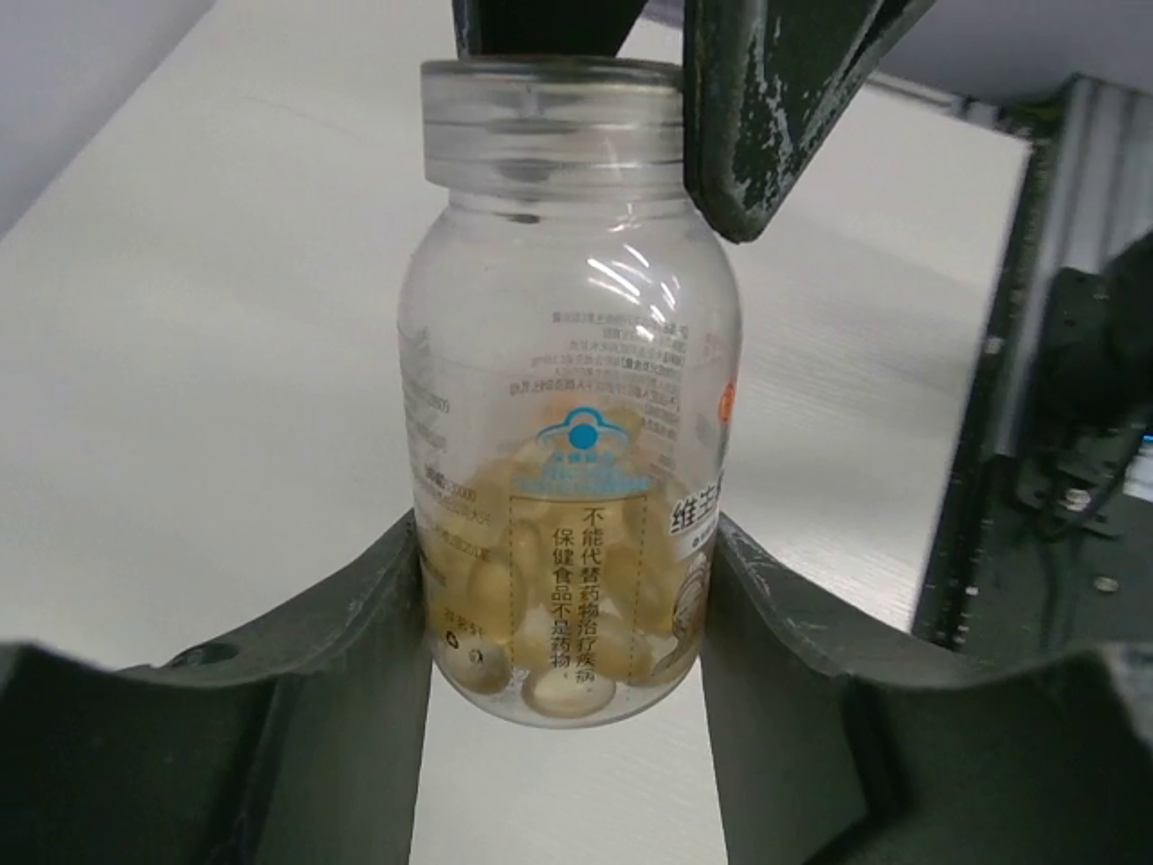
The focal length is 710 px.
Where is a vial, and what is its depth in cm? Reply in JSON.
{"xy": [570, 316], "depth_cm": 8.7}
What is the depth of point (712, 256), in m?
0.096
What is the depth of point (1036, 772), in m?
0.038
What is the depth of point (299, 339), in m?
0.499
